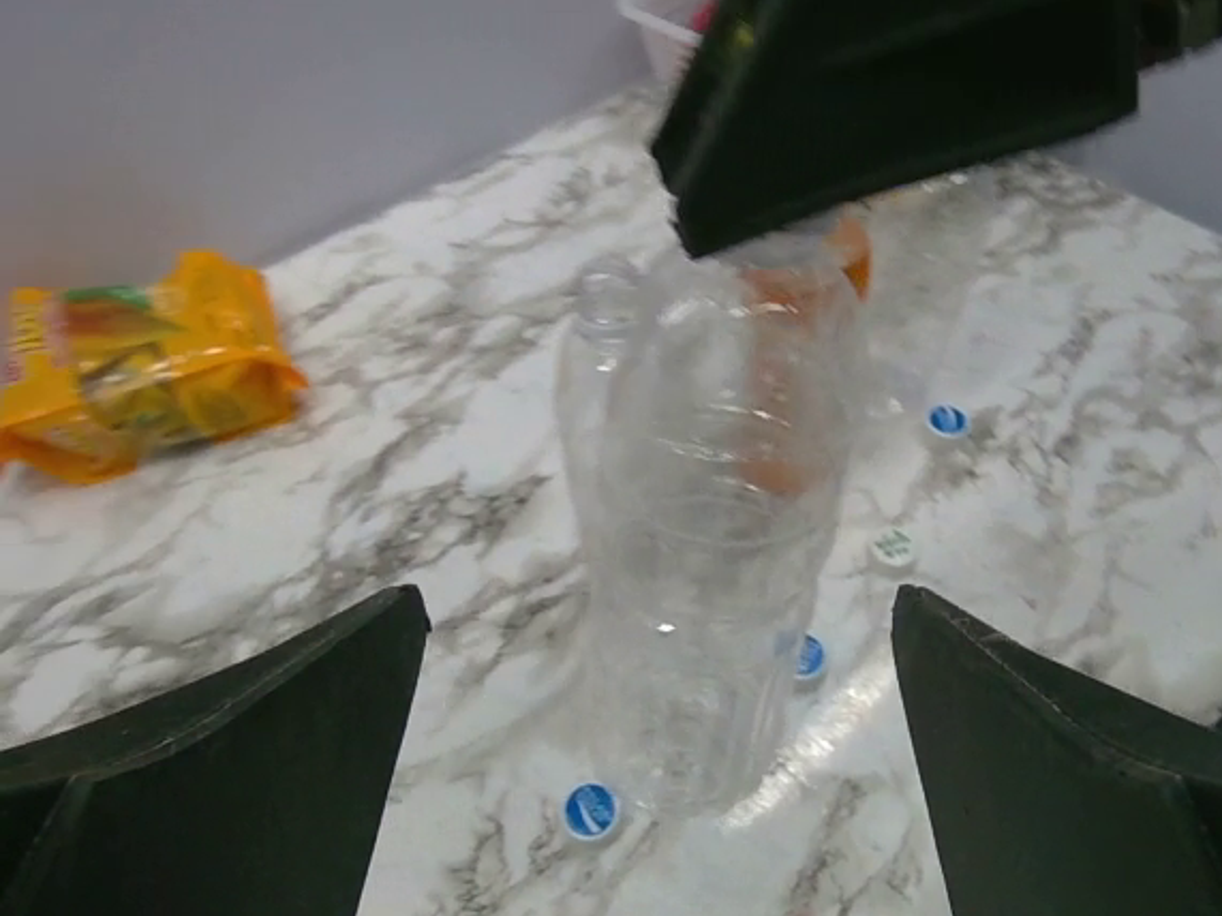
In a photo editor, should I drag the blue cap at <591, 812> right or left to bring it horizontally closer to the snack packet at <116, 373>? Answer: left
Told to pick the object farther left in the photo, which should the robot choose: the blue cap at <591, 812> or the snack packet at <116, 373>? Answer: the snack packet
